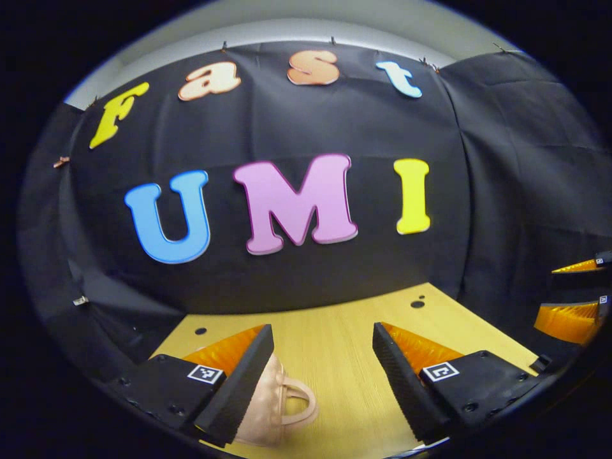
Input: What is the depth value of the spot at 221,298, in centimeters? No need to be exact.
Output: It's 70 centimetres away.
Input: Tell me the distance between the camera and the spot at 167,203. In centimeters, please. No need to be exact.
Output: I'd say 58 centimetres.
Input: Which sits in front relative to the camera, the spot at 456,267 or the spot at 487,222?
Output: It's the spot at 487,222.
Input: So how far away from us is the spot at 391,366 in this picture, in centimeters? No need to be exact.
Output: Somewhere near 8 centimetres.
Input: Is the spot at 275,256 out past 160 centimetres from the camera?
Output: no
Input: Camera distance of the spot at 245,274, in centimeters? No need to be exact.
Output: It's roughly 68 centimetres from the lens.
